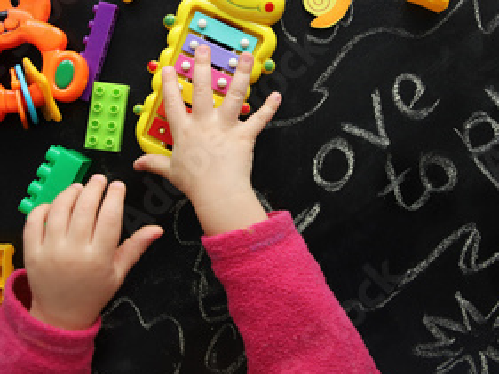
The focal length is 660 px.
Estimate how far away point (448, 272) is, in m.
0.467
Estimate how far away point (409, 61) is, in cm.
47.6
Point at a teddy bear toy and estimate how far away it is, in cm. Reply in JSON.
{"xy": [9, 29], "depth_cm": 46.3}
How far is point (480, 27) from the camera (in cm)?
47.8
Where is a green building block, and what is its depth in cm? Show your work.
Location: (54, 176)
Endpoints: (20, 211), (80, 153)
Apparent size = √((80 - 20)² + (211 - 153)²) = 83 px
Real size ≈ 5.8 cm
Distance from the camera = focal length × real size / apparent size = 660 × 5.8 / 83 = 46.1 cm
